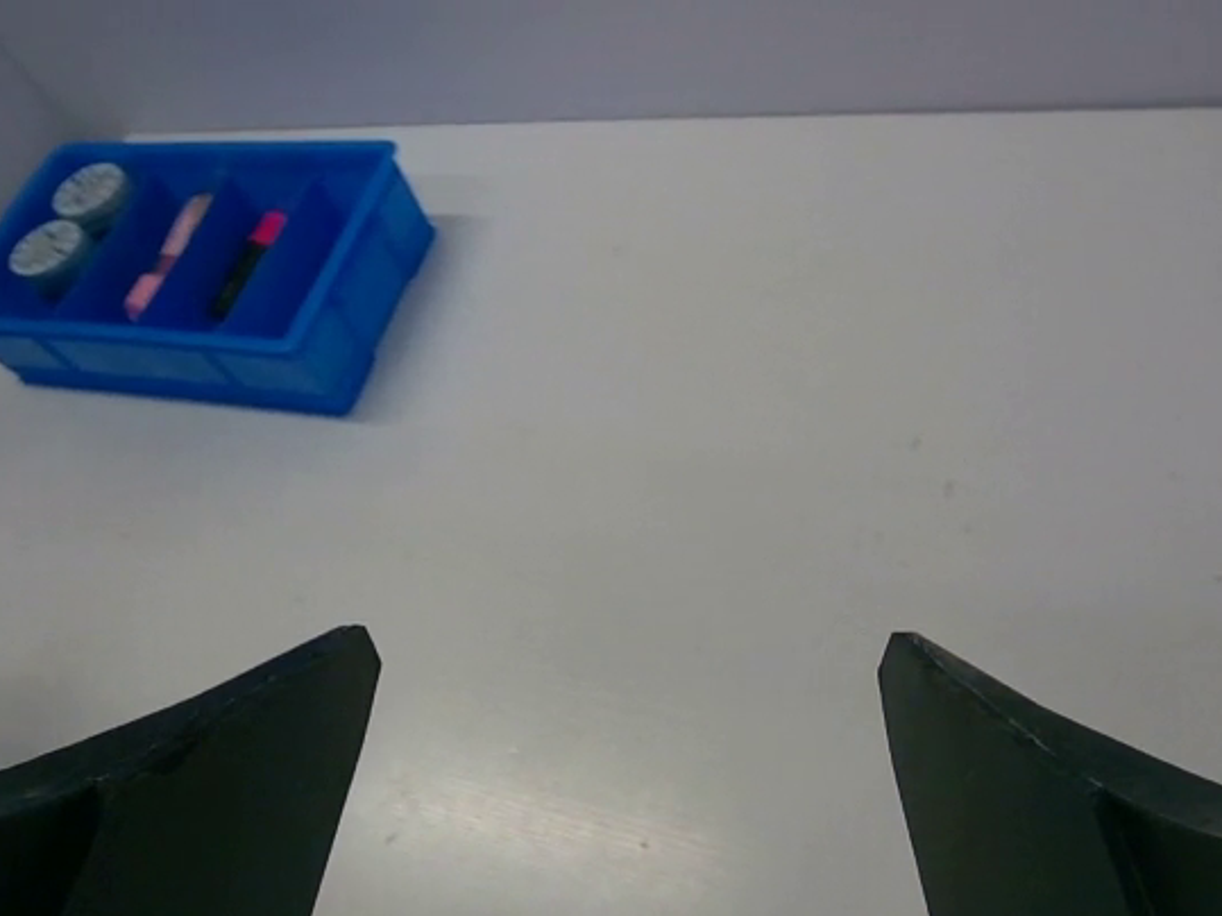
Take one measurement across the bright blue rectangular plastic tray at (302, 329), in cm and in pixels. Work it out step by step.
True span ≈ 20.9 cm
Edge pixels: (170, 396), (195, 143)
Apparent span = √((195 − 170)² + (396 − 143)²) = 254 px
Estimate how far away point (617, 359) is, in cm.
62.1
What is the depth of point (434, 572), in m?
0.573
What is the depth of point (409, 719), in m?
0.529
